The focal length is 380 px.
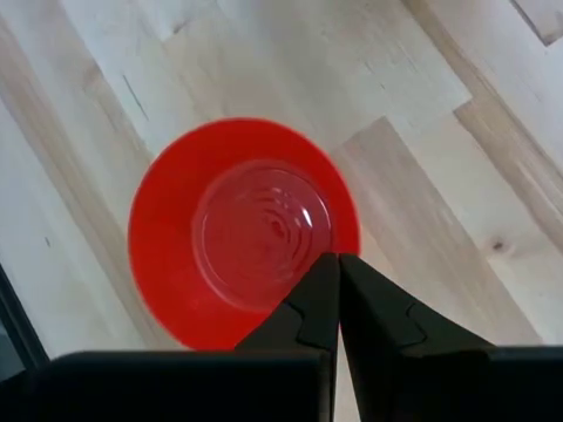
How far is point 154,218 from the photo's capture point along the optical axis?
0.211 m

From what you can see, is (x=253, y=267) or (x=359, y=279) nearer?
(x=359, y=279)

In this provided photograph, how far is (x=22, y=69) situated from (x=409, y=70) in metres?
0.266

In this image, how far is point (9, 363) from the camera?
0.931 ft

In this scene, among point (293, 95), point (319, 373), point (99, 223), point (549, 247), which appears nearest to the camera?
point (319, 373)

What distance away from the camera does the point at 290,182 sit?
0.734ft

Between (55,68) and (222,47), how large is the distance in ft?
0.409

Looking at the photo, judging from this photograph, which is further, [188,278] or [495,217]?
[188,278]

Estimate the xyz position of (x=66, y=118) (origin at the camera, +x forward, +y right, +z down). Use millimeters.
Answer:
(271, -148, -63)

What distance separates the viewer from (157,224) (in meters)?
0.214

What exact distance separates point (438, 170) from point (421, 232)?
35mm

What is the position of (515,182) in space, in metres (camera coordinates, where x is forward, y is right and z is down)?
(0.192, 0.123, -0.015)

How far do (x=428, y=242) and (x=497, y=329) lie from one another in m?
0.058

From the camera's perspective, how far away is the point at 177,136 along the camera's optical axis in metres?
0.247

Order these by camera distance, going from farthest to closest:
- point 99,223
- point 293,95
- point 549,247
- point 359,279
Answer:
point 99,223 > point 293,95 > point 549,247 > point 359,279

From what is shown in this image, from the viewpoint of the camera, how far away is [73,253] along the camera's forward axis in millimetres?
270

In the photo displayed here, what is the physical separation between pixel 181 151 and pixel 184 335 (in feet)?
0.310

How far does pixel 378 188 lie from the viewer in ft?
0.695

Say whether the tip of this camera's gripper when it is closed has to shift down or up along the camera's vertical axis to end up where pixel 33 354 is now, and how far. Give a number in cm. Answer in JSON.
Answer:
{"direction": "down", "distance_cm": 8.4}

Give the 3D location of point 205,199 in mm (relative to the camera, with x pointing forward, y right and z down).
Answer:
(233, -45, -7)

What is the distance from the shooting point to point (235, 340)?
208 mm

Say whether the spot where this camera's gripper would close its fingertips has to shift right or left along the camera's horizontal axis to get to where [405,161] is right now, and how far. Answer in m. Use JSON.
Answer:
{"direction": "right", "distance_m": 0.051}

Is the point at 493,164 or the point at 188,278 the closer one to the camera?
the point at 493,164

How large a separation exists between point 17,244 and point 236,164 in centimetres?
18.0

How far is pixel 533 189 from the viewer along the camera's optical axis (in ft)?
0.622

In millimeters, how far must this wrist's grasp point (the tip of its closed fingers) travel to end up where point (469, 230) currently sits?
123

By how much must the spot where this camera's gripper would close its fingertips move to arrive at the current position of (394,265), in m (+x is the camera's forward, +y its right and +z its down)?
(0.101, 0.045, 0.013)
